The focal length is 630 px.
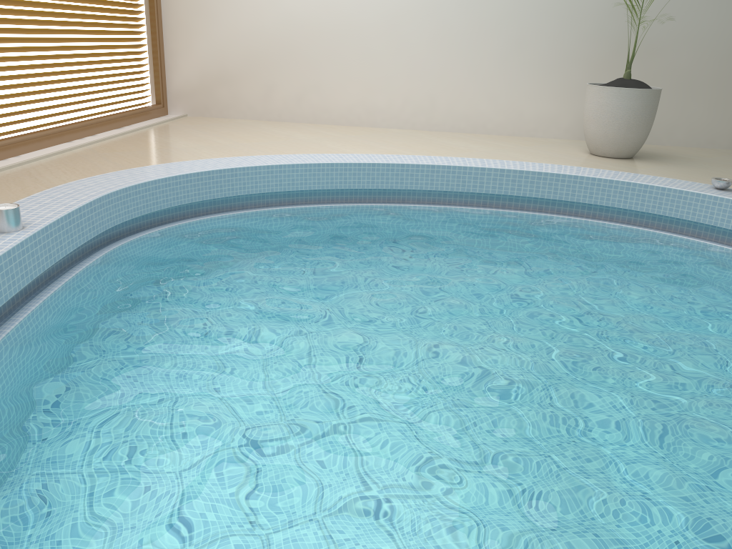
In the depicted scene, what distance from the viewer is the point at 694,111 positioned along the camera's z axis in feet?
22.1

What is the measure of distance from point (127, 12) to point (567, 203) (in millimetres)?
5079

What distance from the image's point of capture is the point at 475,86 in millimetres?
6922

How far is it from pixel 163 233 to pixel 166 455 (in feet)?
7.67

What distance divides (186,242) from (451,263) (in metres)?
1.61

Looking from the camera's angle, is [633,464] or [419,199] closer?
[633,464]

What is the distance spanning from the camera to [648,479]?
6.40 feet

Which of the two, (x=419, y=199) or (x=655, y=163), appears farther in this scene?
(x=655, y=163)

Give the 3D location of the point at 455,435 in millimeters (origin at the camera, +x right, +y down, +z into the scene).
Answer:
(300, 539, 2121)

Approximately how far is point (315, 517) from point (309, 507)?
4cm

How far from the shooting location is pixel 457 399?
2331 mm

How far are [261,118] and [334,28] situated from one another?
4.27 ft

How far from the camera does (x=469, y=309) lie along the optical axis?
3122 millimetres

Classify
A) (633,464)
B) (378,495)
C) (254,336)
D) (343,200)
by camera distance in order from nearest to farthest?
1. (378,495)
2. (633,464)
3. (254,336)
4. (343,200)

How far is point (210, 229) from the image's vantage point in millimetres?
4167

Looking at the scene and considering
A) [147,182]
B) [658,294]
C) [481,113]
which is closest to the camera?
[658,294]

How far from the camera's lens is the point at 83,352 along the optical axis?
8.34 feet

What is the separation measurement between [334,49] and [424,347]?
5112 mm

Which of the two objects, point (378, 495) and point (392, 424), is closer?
point (378, 495)

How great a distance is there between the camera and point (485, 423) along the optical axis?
220 cm

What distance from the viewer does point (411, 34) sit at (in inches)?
269

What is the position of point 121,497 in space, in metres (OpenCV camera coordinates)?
(-0.69, 0.62, 1.77)

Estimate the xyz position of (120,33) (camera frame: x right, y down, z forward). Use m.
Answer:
(-2.60, -2.55, 6.71)
